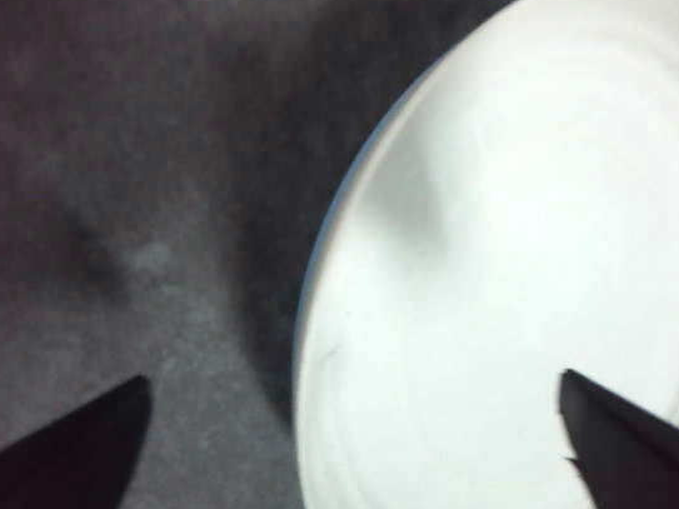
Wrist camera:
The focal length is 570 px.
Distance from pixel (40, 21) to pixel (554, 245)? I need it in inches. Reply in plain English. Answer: Estimated: 6 inches.
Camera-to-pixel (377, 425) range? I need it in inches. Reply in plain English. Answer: Pixel (377, 425) sits about 7 inches away.
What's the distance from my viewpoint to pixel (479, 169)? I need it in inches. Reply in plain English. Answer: Approximately 7 inches.
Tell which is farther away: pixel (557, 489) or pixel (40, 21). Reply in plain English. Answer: Pixel (557, 489) is further away.
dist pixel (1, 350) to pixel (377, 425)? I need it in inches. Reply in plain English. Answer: Somewhere around 4 inches.
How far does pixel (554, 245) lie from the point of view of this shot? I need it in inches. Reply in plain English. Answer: About 7 inches from the camera.
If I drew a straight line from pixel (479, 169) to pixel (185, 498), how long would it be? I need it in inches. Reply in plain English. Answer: Approximately 5 inches.
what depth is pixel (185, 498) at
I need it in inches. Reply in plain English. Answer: Around 7 inches.
